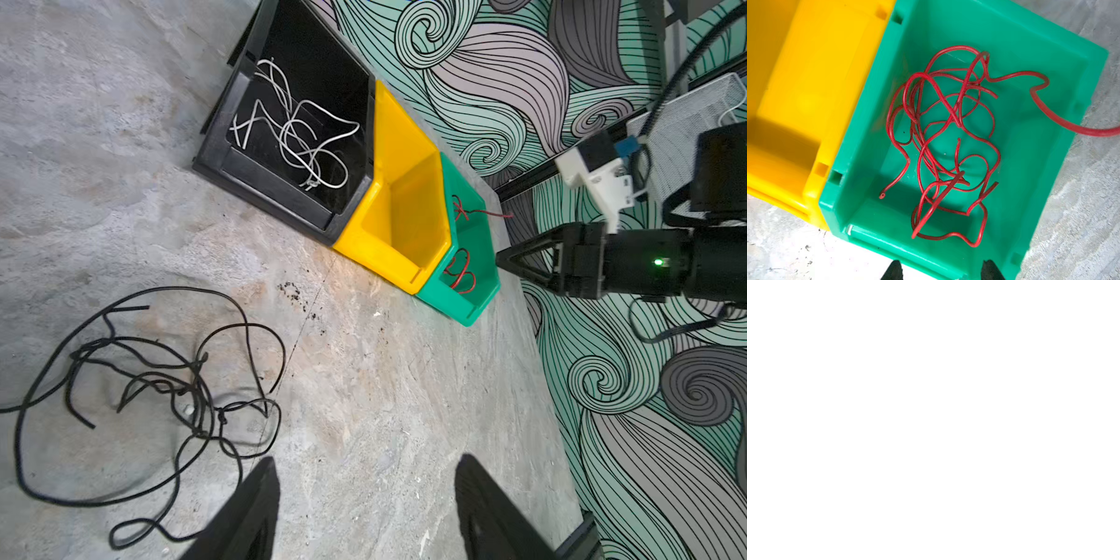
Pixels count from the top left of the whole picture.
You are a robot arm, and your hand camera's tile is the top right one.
[request] Left or right: which way must the jaws travel to line up with the green bin near [1052, 163]? Return JSON.
[reply] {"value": "right"}
[request] How far is the green bin near [1052, 163] in front of your fingers, counting only the direction they point (millimetres)? A rough figure will do. Return JSON.
[reply] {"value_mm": 41}
